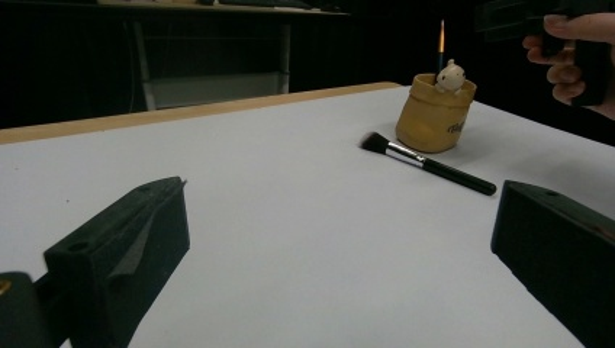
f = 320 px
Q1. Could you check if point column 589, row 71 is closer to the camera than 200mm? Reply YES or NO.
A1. NO

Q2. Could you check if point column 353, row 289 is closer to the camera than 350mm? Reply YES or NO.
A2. YES

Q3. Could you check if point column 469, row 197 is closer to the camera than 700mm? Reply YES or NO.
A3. YES

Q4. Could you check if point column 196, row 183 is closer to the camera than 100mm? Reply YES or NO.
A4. NO

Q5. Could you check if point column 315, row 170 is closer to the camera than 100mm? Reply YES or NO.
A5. NO

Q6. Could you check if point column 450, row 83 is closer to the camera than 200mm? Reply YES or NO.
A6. NO

